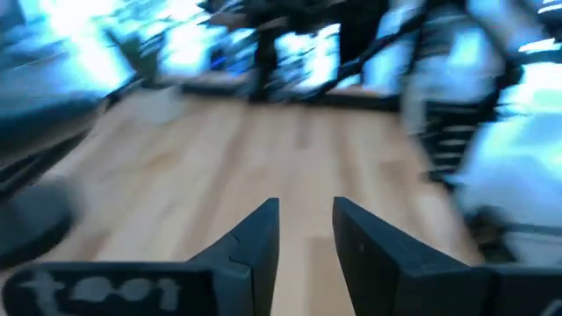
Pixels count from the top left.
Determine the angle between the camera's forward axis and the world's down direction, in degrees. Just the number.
56

